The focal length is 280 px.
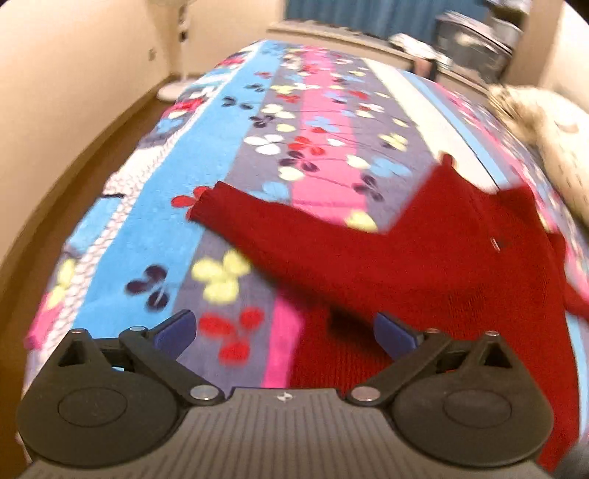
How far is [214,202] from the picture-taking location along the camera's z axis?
0.355m

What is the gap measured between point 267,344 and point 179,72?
225.7 centimetres

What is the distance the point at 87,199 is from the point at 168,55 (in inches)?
52.98

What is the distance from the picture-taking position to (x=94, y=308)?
0.251m

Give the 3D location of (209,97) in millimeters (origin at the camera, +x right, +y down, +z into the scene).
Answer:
(-197, -381, 605)

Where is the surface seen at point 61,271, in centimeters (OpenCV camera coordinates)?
(-30.2, 3.2, 27.4)

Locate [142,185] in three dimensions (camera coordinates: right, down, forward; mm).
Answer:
(-225, -96, 378)

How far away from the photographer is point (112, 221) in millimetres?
328

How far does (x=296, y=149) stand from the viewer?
498mm

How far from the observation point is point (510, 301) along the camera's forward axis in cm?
31.8

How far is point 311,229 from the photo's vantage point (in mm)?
340

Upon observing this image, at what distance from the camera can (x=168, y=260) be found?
306mm

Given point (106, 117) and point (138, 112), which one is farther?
point (138, 112)

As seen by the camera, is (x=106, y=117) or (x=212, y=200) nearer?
(x=212, y=200)

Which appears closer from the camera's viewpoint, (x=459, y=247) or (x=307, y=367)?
(x=307, y=367)

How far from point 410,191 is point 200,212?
37.3cm

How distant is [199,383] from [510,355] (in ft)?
0.342

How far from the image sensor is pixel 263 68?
2.674 feet

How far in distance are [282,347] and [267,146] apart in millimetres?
369

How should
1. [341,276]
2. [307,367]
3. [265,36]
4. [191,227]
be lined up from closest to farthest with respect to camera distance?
[307,367] < [341,276] < [191,227] < [265,36]

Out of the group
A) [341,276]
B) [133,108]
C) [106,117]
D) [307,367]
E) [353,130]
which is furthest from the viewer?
[133,108]

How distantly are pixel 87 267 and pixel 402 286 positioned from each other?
392 mm

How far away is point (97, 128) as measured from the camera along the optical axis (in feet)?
3.651
